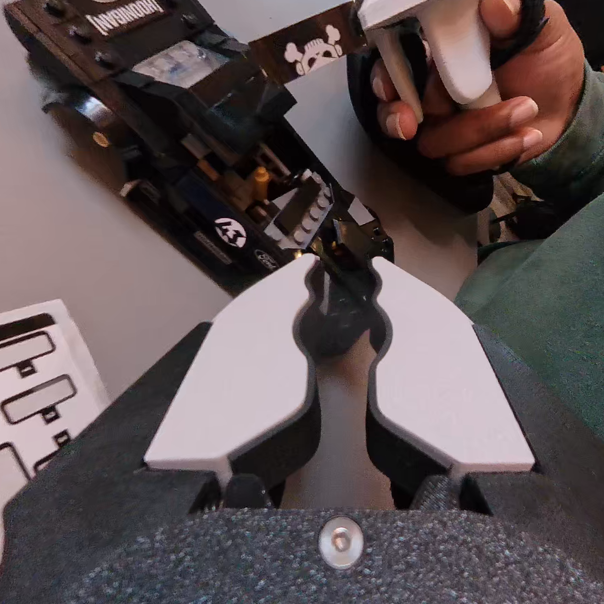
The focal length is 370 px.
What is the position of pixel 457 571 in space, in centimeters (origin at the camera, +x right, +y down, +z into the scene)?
(2.0, 3.4, 4.6)

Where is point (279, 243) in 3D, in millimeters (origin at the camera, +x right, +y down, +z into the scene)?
(-6, -22, 136)

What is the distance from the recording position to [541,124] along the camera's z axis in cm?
20.4

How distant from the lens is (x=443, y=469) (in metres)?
0.062

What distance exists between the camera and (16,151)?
12.3cm

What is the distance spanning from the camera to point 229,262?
14.4 centimetres

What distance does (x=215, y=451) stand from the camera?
67 millimetres

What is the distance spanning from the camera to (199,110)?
0.106m

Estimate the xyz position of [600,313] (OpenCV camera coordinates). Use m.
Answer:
(0.151, 0.005, 0.167)

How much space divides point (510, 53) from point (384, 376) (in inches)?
6.68

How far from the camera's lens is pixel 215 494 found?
0.065 m

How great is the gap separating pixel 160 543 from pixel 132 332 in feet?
0.298

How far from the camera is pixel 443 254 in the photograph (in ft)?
0.906

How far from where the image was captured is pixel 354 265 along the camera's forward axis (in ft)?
0.486
